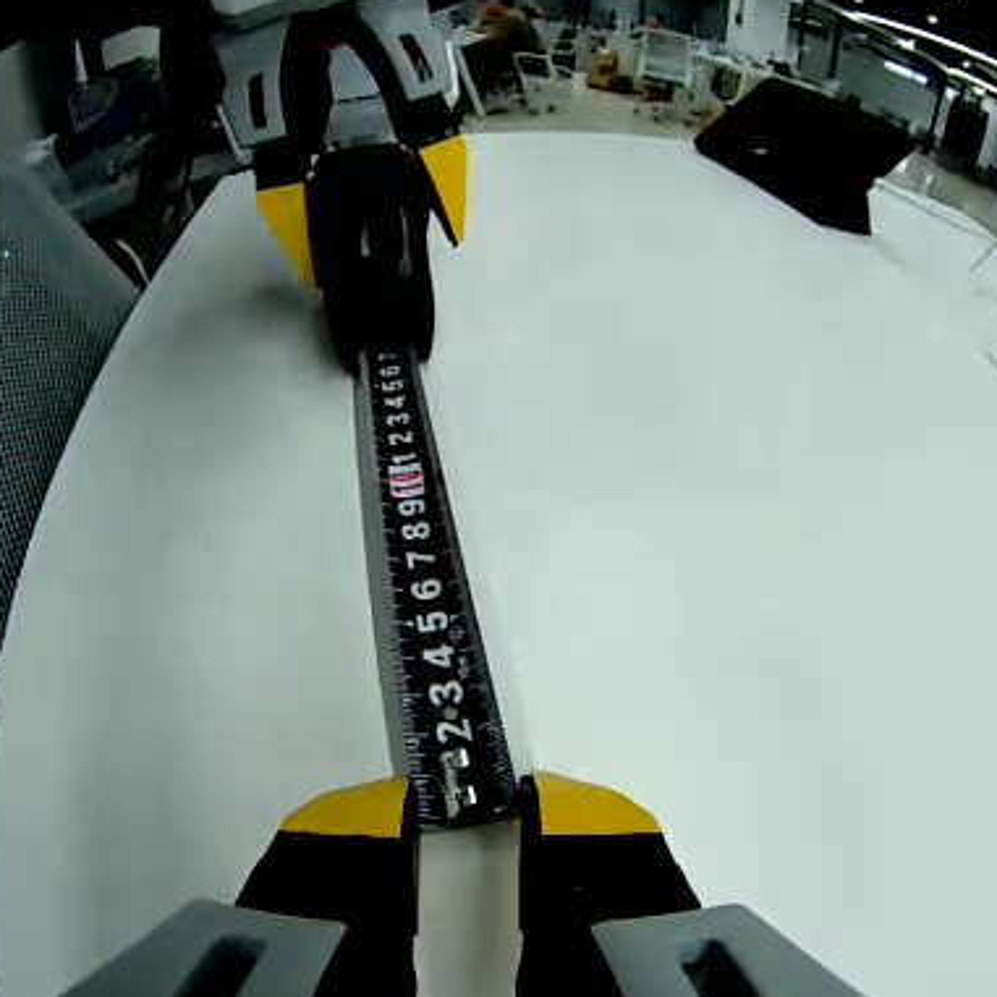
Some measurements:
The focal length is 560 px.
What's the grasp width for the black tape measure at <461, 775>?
It measures about 2.3 cm.
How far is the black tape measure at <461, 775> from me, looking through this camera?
Close to 11.6 cm.
